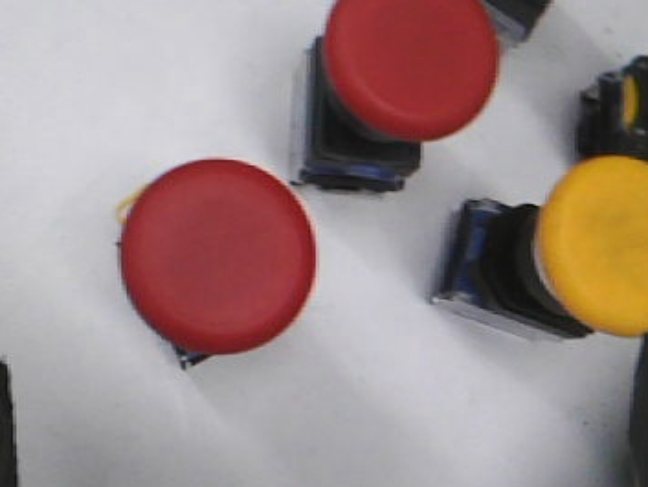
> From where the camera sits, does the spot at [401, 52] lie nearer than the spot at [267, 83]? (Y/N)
Y
